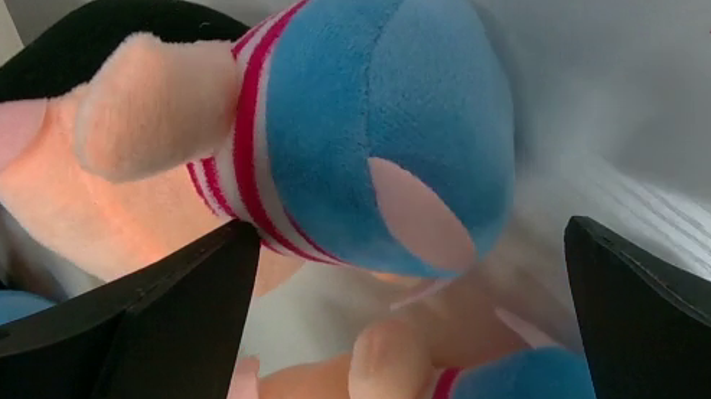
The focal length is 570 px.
Question: Does the striped shirt at (232, 180) lie more than 8 centimetres away from the gripper's fingertips in a direct line? Reply YES or NO.
Answer: NO

Question: What should the robot do to move the striped shirt at (232, 180) to where the toy at (348, 126) is? Give the distances along the camera's left/right, up/down and forward/back. No need to be exact.
Answer: right by 3 centimetres, up by 1 centimetre, back by 2 centimetres

